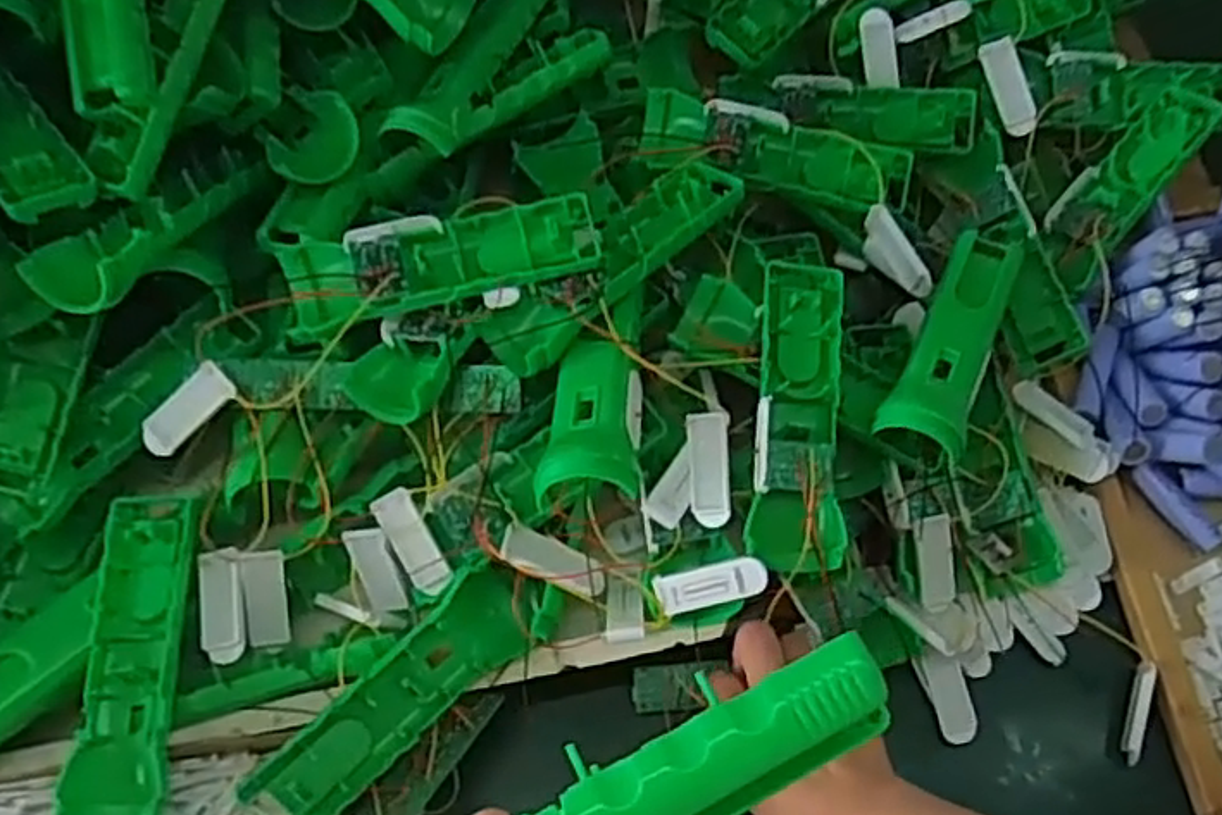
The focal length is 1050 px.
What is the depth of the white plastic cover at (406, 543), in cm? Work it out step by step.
Opposite edges: (384, 495), (439, 593)
Real size ~ 5.9 cm
Size in pixels = sqrt((439 - 384)**2 + (593 - 495)**2) = 112 px
Distance = focal length * real size / size in pixels = 1050 * 5.9 / 112 = 55.3 cm
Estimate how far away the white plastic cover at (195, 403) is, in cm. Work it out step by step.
Opposite edges: (144, 447), (226, 374)
Real size ~ 5.7 cm
Size in pixels = sqrt((226 - 144)**2 + (447 - 374)**2) = 110 px
Distance = focal length * real size / size in pixels = 1050 * 5.7 / 110 = 54.4 cm
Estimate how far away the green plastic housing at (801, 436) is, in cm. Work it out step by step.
Opposite edges: (794, 263), (794, 575)
Real size ~ 16.4 cm
Size in pixels = 575 - 263 = 312 px
Distance = focal length * real size / size in pixels = 1050 * 16.4 / 312 = 55.2 cm
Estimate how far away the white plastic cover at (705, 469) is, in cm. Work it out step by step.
Opposite edges: (705, 412), (710, 529)
Real size ~ 6.2 cm
Size in pixels = sqrt((710 - 705)**2 + (529 - 412)**2) = 117 px
Distance = focal length * real size / size in pixels = 1050 * 6.2 / 117 = 55.6 cm
